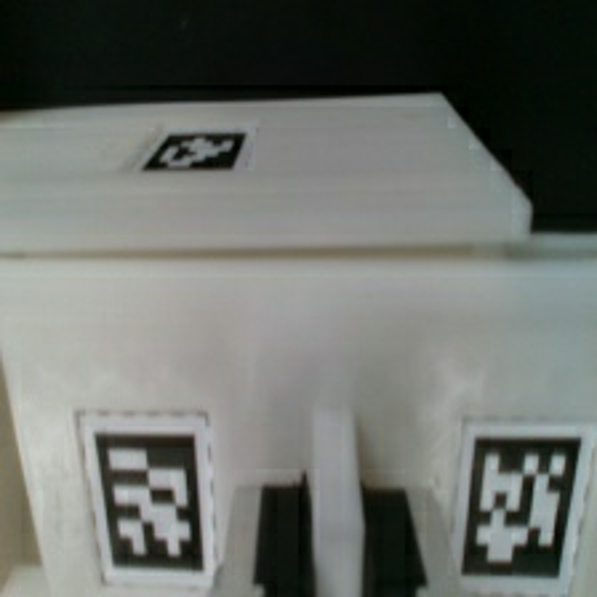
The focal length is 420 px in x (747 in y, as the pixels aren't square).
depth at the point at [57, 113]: 4.9 inches
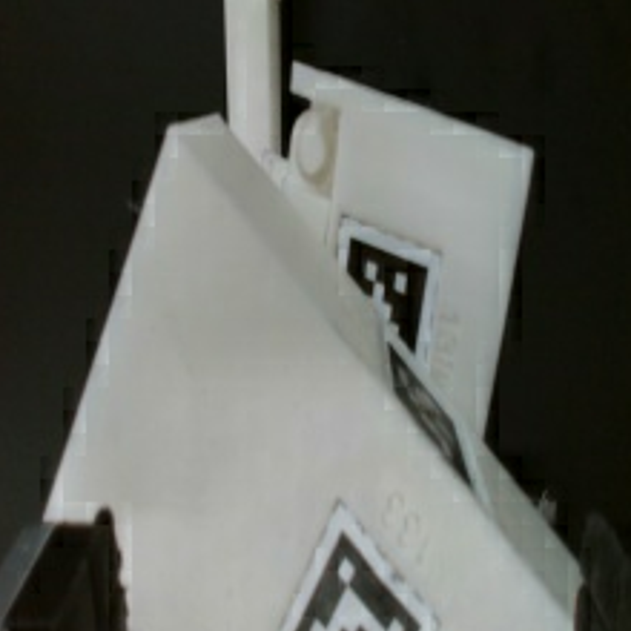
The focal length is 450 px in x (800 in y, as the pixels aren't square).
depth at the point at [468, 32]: 8.9 inches
